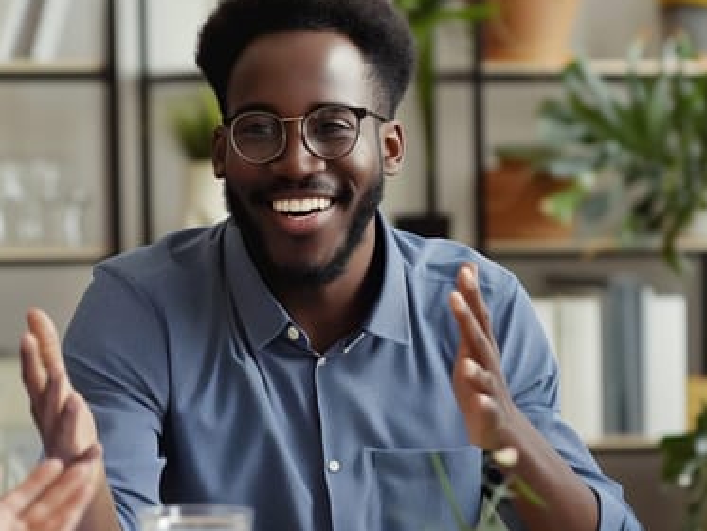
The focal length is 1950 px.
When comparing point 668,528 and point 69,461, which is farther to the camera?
point 668,528

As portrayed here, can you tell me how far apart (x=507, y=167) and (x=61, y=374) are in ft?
9.26

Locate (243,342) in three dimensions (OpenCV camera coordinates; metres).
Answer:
(-0.12, 0.08, 2.09)

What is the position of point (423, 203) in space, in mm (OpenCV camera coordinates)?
(160, -140, 4460)

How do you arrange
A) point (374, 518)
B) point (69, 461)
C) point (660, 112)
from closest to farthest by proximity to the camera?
point (69, 461) → point (374, 518) → point (660, 112)

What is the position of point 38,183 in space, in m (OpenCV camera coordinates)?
(-0.66, -0.17, 4.07)

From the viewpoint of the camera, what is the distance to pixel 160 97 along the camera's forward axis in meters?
4.36

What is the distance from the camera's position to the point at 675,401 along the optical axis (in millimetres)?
4245

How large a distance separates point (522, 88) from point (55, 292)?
117cm

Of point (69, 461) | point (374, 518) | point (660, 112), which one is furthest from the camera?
point (660, 112)

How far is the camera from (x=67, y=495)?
1342mm

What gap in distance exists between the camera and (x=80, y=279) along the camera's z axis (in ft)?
14.4

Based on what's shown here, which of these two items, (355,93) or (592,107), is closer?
(355,93)

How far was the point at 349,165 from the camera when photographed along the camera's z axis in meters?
2.07

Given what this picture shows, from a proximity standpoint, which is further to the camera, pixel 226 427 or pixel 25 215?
pixel 25 215

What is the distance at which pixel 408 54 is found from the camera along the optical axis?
2.23 m

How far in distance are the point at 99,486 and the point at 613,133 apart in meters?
2.51

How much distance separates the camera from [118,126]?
14.1ft

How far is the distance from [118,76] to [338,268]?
7.11ft

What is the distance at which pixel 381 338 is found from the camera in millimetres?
2103

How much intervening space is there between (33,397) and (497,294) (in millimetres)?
750

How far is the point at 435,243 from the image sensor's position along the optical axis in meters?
2.28

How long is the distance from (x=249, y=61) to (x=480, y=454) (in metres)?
0.49
